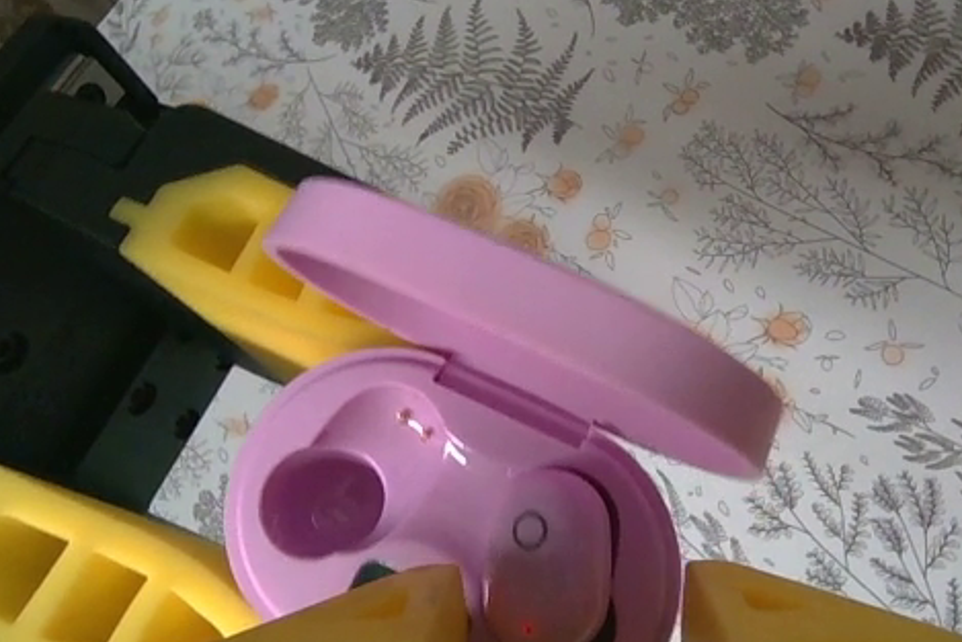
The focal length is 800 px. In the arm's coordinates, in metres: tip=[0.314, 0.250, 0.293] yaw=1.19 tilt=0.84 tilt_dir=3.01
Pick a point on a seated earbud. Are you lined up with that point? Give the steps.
Seated earbud: at (538, 546)
Where the gripper would land if it went straight down: (574, 599)
Error right in the picture: about -0.002 m
Error up in the picture: about 0.006 m
Picture right, in the arm's axes = (cos(yaw), sin(yaw)) = (cos(1.19), sin(1.19)) = (0.372, 0.928)
Picture up, in the arm's axes = (-sin(yaw), cos(yaw)) = (-0.928, 0.372)
Move = error right * picture right + error up * picture up = -0.002 * (0.372, 0.928) + 0.006 * (-0.928, 0.372) = (-0.006, 0.000) m
New position = tip + move = (0.314, 0.250) + (-0.006, 0.000) = (0.308, 0.250) m
Distance to move = sqrt((-0.006)^2 + 0.000^2) = 0.006 m
Lined up (within 0.02 m)? 0.006 < 0.02, so yes
